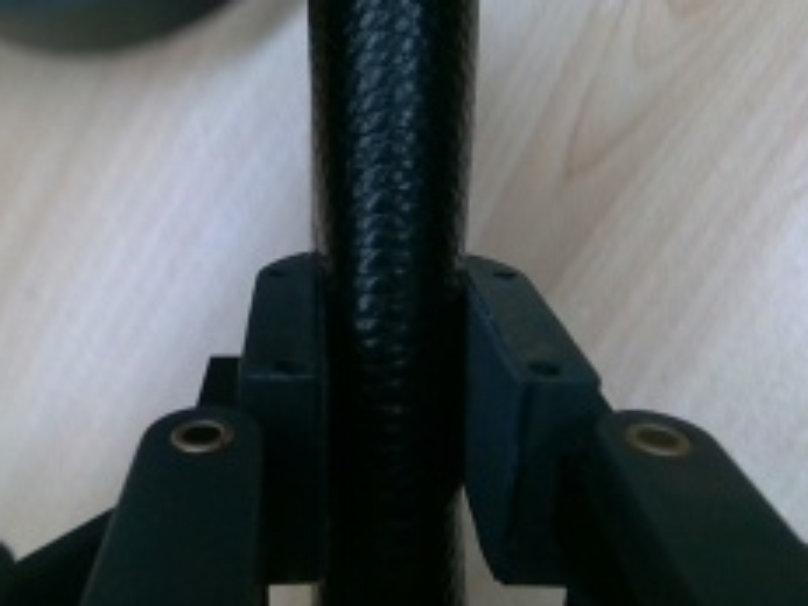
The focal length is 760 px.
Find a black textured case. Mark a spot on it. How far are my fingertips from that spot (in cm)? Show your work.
Where the fingertips would meet: pixel (376, 324), depth: about 11.4 cm
Black textured case: pixel (393, 117), depth: about 9.0 cm
Forward = object depth - fingertip depth = 9.0 - 11.4 = -2.4 cm
Right of the fingertips: about 0.0 cm
Down from the fingertips: about -2.6 cm
Straight-line distance = sqrt(forward^2 + right^2 + down^2) = sqrt((-2.4)^2 + 0.0^2 + (-2.6)^2) = 3.5 cm
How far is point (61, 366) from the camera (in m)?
0.21
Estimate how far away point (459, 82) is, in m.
0.09
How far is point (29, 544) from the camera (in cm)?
20.9
